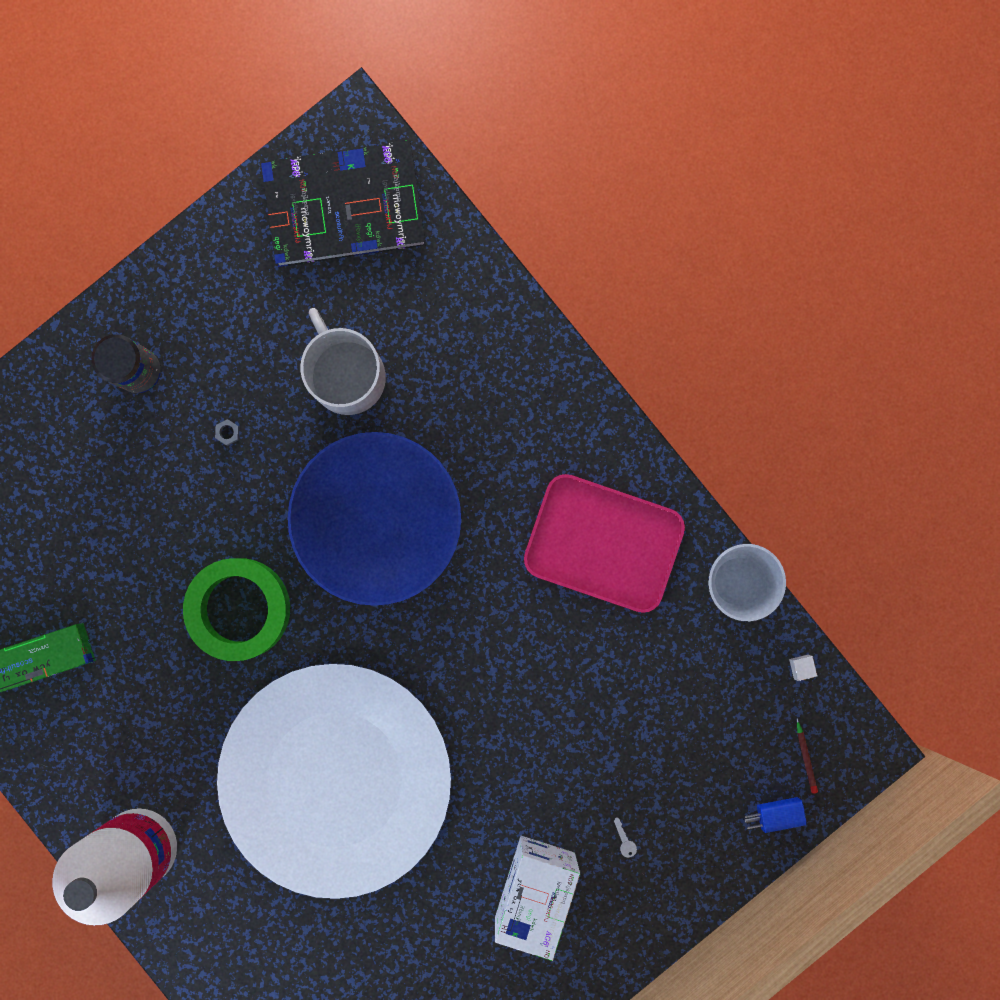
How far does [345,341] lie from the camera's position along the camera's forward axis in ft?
7.101

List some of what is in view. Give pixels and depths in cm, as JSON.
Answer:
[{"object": "pen", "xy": [806, 759], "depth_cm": 215.7}, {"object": "bottle", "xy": [114, 866], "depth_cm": 190.4}]

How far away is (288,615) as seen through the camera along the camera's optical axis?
7.066 ft

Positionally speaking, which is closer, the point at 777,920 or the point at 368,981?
the point at 777,920

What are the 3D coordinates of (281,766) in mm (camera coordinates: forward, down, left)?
(2159, 305, 250)

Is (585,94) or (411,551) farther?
(585,94)

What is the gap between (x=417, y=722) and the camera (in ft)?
7.053

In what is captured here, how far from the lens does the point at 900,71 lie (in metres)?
2.818

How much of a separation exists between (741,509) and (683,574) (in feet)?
2.125

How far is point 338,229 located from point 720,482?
34.20 inches

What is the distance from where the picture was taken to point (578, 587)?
2167 millimetres

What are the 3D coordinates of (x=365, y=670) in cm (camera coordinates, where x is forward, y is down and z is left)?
(214.8, 19.4, 15.3)

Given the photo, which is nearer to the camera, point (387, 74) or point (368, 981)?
point (368, 981)

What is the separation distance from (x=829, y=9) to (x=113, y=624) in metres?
1.439

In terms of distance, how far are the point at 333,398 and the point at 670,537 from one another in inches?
16.50

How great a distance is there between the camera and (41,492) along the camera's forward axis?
217.3 cm

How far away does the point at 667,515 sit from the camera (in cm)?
217.0

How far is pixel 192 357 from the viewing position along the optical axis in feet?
7.145
